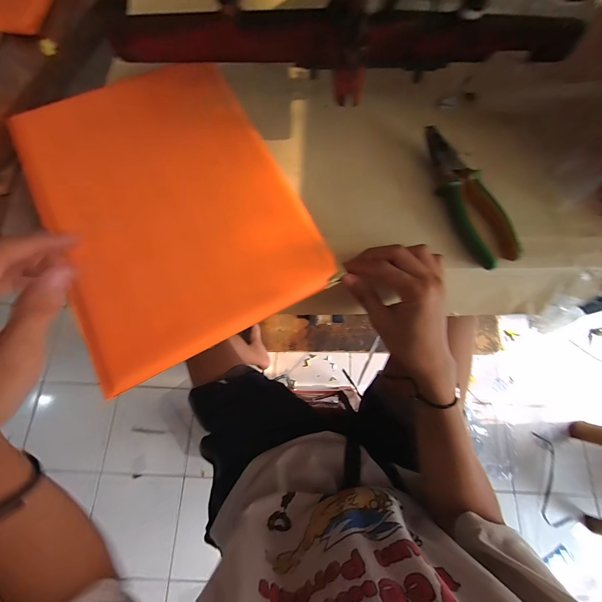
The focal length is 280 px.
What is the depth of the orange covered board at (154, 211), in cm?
29.5
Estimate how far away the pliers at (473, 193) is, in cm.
30.8
